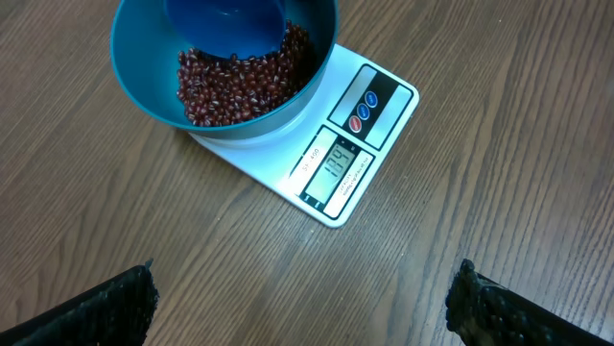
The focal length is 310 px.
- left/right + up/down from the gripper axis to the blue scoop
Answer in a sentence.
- Shift 65 millimetres to the left and 68 millimetres up.
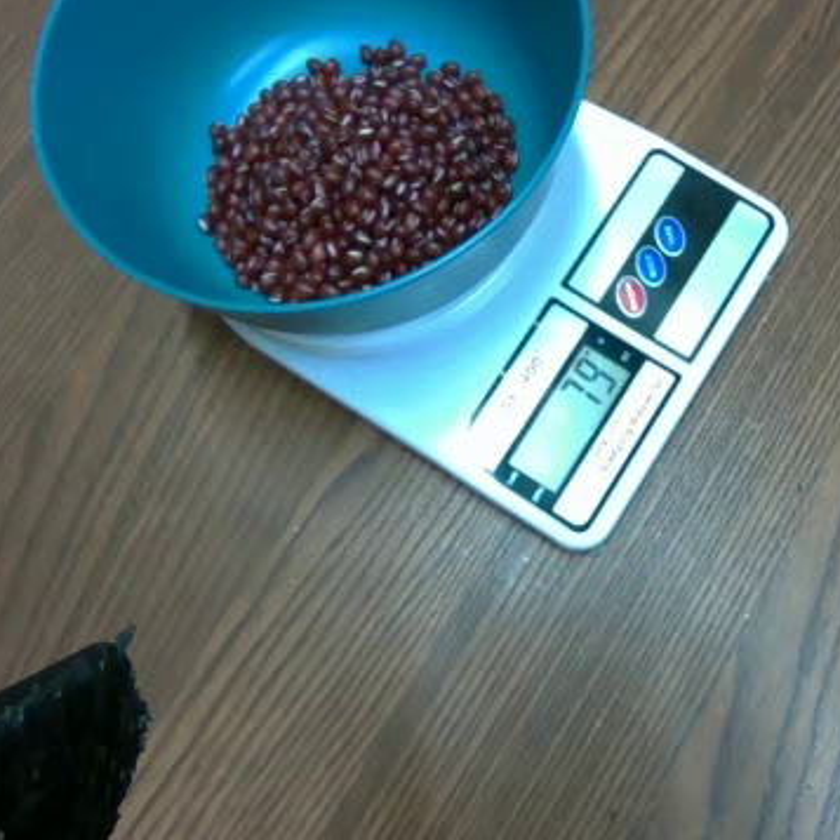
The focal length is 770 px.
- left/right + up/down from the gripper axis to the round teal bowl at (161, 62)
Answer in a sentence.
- Shift 125 millimetres to the left and 67 millimetres up.
